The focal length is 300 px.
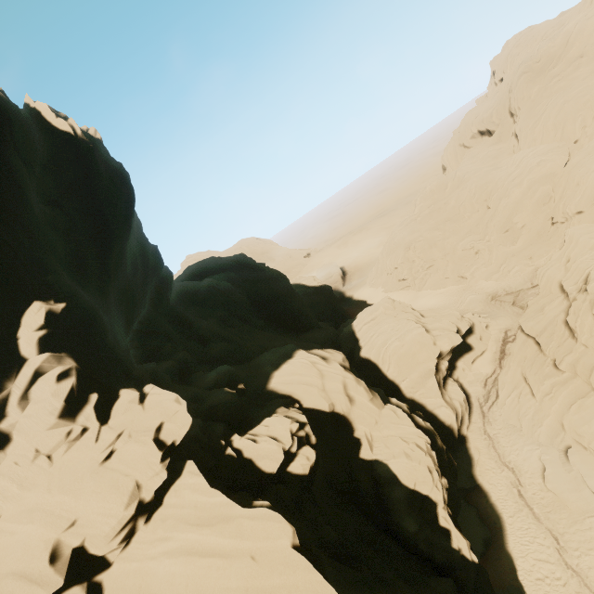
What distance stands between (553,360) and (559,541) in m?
12.8

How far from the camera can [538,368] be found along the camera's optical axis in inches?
1015

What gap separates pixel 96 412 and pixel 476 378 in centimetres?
3644

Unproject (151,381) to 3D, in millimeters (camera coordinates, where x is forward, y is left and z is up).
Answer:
(15992, 7821, -4573)

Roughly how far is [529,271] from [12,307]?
55.8 m

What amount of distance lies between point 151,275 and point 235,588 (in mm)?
22606

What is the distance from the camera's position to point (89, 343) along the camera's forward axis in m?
13.8

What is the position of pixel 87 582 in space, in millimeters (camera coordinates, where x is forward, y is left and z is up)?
(10773, 7592, -10353)

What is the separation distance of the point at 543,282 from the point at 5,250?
3888cm

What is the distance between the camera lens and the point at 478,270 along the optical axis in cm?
4866

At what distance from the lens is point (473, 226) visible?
1983 inches

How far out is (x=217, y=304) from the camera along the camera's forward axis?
34.4 meters

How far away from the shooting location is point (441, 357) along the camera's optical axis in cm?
3025

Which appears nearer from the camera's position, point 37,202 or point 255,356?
point 37,202

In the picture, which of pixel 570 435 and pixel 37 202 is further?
pixel 570 435

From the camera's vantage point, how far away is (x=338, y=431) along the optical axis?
20.3 meters

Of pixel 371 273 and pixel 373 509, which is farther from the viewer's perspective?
pixel 371 273

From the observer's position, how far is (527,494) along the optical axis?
923 inches

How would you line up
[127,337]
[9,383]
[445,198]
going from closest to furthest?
[9,383] → [127,337] → [445,198]

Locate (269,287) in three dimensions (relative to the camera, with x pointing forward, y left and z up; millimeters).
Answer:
(43344, 3996, 1422)

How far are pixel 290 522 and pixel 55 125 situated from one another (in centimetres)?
2432

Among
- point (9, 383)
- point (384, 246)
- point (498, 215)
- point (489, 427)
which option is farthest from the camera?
point (384, 246)

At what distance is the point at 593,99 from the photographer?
43.0 metres
